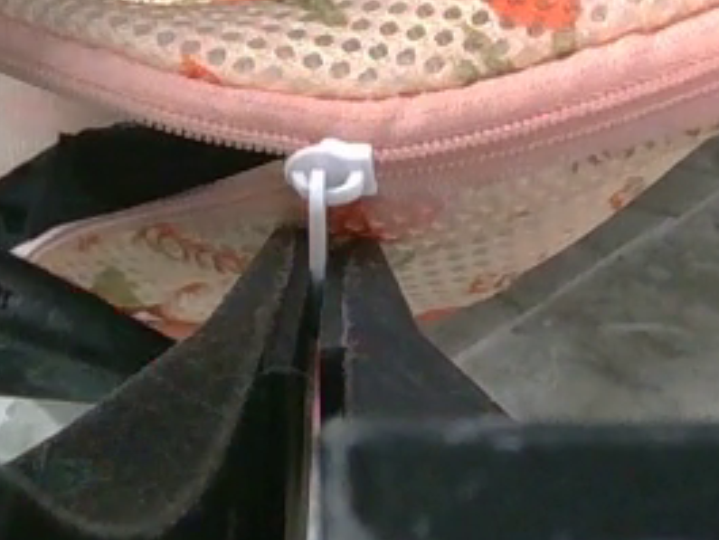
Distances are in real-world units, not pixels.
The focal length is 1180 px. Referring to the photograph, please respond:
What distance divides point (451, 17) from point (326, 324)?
0.131 feet

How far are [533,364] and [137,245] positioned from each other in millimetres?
127

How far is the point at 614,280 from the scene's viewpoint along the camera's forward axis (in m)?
0.257

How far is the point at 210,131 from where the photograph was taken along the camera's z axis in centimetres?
13.2

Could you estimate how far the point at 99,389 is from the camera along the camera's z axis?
0.458ft

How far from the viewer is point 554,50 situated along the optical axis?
5.11 inches

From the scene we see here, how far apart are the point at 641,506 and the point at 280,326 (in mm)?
78

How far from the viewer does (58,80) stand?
0.447 ft

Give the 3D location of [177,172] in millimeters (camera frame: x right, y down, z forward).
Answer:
(-23, -13, 150)

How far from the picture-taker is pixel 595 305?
257 millimetres

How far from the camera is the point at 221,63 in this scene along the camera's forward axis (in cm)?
13.0

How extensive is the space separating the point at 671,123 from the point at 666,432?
10.7cm

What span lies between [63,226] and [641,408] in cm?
13.7

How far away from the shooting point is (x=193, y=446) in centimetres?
8.2

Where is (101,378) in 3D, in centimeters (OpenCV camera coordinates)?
(-2.9, 1.2, 13.5)

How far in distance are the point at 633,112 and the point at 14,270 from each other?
6.9cm

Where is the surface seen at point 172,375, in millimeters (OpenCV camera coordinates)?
(-15, 8, 96)

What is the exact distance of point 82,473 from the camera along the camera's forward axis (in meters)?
0.076
